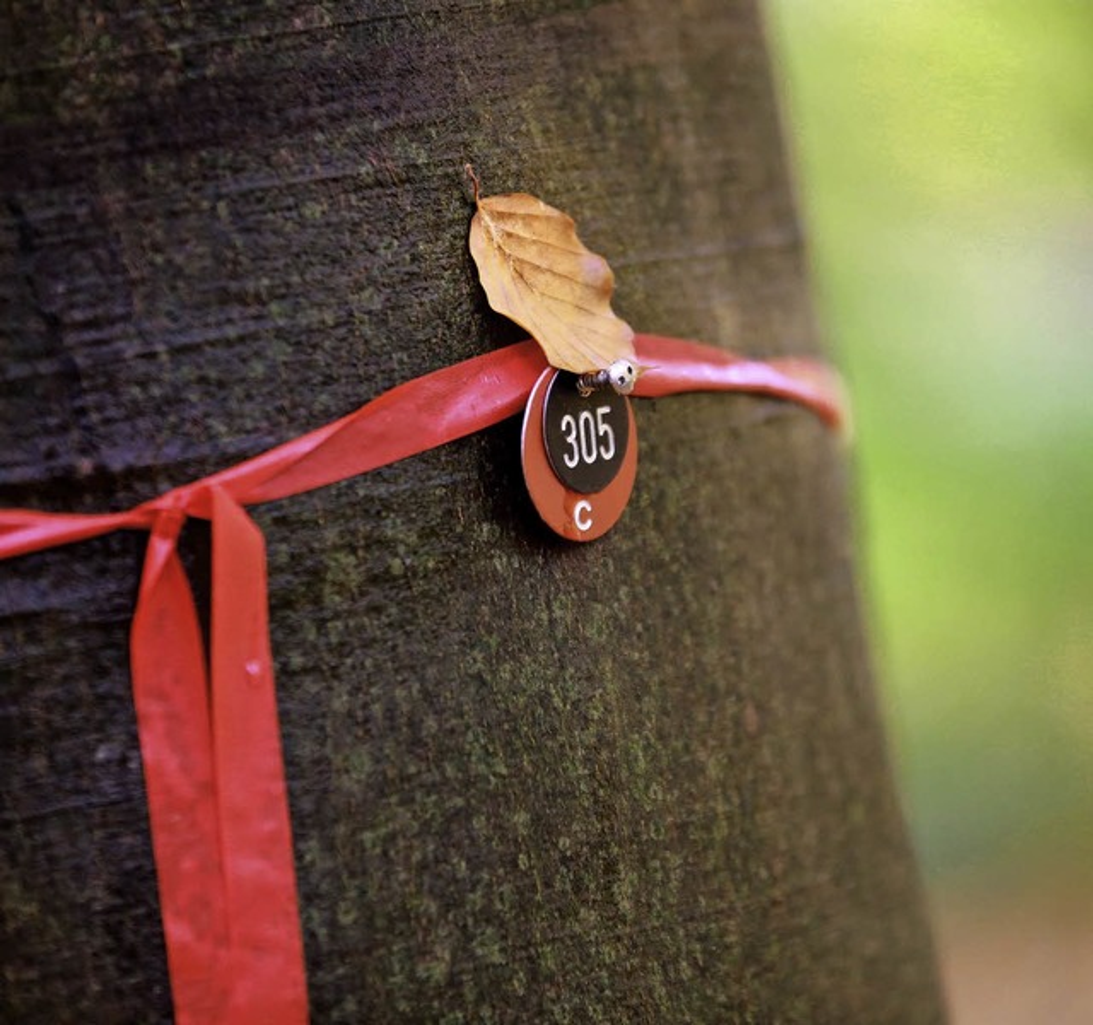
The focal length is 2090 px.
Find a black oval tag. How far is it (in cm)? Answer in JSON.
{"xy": [584, 434], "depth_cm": 61.4}
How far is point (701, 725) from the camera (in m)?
0.648
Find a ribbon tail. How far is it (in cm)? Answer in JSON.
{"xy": [253, 779], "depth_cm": 58.4}
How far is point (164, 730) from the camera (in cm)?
58.5
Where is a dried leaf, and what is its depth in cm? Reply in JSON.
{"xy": [549, 282], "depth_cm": 61.1}
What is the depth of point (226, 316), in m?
0.584
